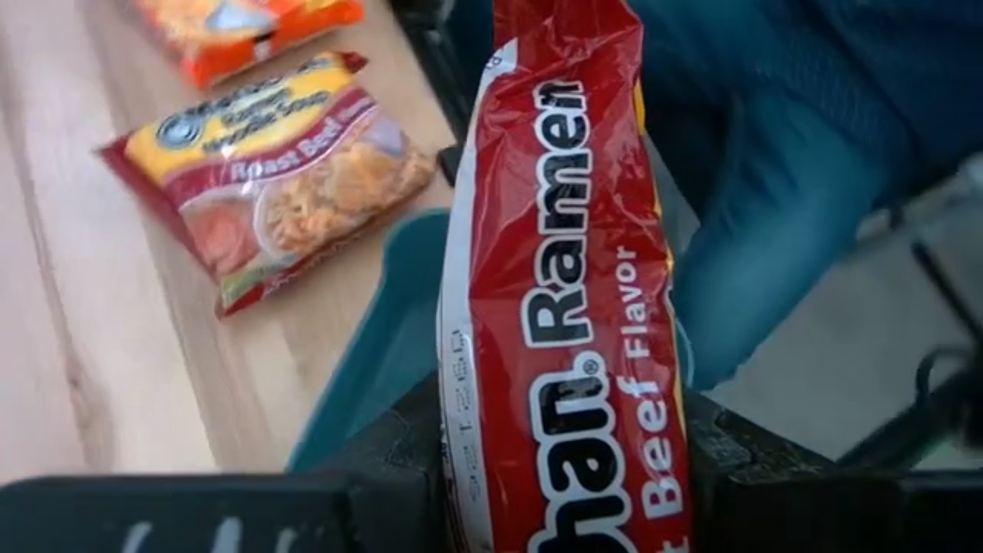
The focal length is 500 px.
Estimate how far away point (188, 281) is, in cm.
25.5
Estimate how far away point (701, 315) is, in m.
0.57
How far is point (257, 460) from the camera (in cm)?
23.5
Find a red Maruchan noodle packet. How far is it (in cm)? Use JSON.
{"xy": [564, 432], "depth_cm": 5.2}
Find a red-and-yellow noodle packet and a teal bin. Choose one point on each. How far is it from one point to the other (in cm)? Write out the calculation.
Red-and-yellow noodle packet: pixel (271, 169), depth ~ 24.5 cm
Teal bin: pixel (387, 361), depth ~ 26.2 cm
Difference across the image ~ 11.1 cm
Depth difference = 26.2 - 24.5 = 1.7 cm
Distance = sqrt(difference across the image**2 + depth difference**2) = sqrt(11.1**2 + 1.7**2) = 11.2 cm
